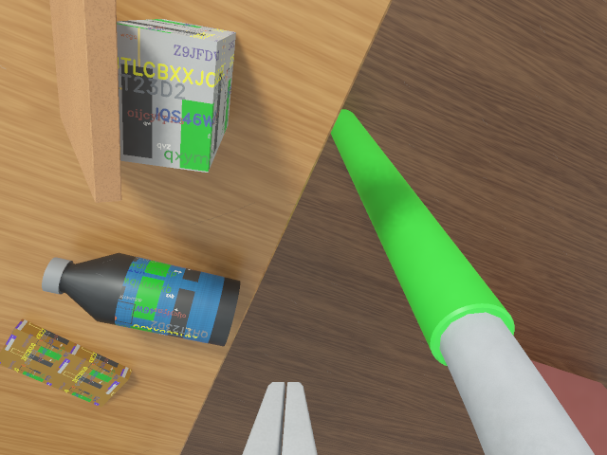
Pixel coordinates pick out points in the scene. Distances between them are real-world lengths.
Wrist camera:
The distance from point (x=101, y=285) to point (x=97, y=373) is 15.7 centimetres.
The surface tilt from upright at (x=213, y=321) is 71 degrees.
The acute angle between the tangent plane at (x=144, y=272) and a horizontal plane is 75 degrees.
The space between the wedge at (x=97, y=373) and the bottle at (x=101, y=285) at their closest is 8.1 centimetres.
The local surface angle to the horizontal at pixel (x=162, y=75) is 0 degrees.
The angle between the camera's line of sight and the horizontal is 63 degrees.
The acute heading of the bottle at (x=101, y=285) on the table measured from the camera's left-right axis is 18 degrees.
